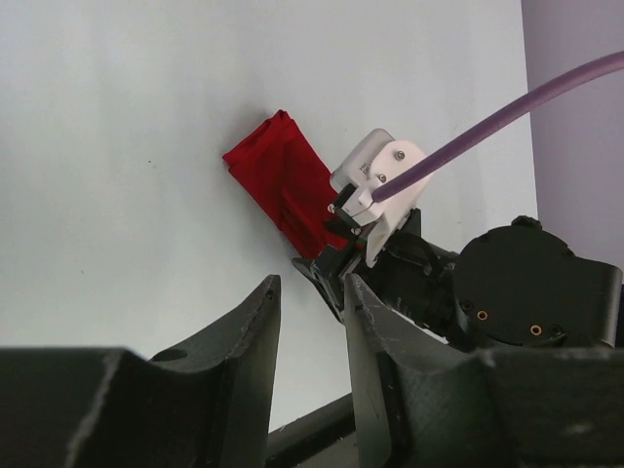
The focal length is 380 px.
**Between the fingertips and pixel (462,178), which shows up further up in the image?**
Pixel (462,178).

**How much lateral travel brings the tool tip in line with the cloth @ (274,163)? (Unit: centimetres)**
Left by 3.4 centimetres.

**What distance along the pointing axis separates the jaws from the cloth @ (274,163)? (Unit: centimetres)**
18.4 centimetres.

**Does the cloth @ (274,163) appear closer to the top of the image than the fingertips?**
Yes.

